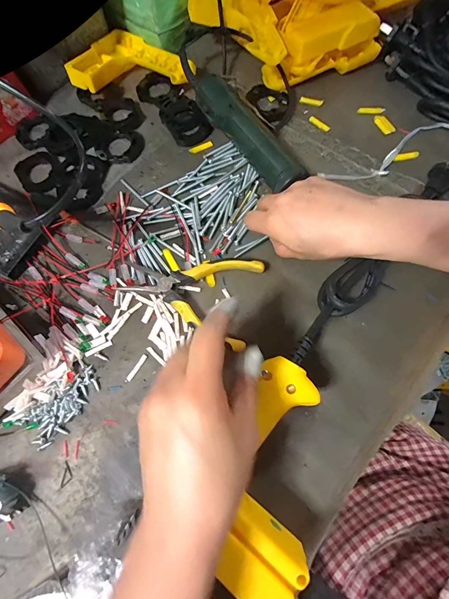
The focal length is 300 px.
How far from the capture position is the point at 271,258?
33.5 cm

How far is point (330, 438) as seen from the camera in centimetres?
27.1

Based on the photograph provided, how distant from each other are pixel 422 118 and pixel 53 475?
580 millimetres

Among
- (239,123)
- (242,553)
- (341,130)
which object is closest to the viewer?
(242,553)

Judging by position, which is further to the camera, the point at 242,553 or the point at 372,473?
the point at 372,473

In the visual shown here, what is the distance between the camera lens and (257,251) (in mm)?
339

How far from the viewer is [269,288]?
32.6 cm

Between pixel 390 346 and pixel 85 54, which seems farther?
pixel 85 54

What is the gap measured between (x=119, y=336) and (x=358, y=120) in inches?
15.93

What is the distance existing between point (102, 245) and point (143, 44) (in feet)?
1.071

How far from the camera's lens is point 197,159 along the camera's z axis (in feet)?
1.263

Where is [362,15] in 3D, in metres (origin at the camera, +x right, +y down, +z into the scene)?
(0.173, -0.357, 0.382)

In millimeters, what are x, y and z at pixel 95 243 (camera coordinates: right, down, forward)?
(-150, -65, 354)

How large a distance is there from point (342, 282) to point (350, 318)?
3.8 centimetres

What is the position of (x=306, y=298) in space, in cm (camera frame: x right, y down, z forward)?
(8.5, -0.2, 31.6)

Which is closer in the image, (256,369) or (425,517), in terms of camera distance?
(256,369)

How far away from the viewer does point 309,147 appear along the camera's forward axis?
38.5 centimetres

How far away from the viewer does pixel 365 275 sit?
31.0 cm

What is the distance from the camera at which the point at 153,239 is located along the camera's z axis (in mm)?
350

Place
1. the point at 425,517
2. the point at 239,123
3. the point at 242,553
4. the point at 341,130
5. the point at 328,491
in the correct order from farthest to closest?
the point at 341,130, the point at 239,123, the point at 425,517, the point at 328,491, the point at 242,553

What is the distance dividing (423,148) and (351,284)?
0.759 feet

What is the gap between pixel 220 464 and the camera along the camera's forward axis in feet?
0.515

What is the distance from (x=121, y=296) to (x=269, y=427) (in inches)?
7.80
